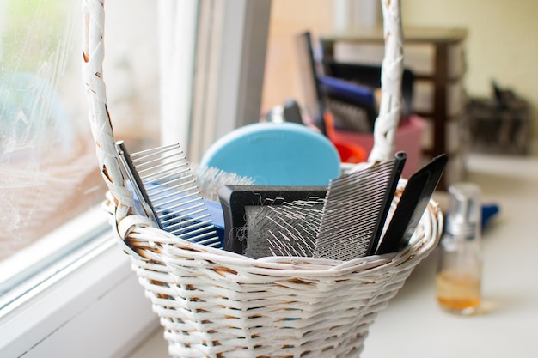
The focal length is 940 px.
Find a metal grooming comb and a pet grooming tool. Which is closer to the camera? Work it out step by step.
Metal grooming comb: pixel (356, 210), depth ≈ 69.6 cm
Pet grooming tool: pixel (276, 154), depth ≈ 81.9 cm
Comparison: 69.6 < 81.9
Closer to the camera: metal grooming comb
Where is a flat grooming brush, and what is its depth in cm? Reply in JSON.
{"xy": [253, 206], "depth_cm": 69.6}
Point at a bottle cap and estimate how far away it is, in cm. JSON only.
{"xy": [463, 208], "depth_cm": 98.0}
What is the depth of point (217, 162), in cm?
81.7
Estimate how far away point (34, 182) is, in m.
0.82
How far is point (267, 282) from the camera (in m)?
0.67
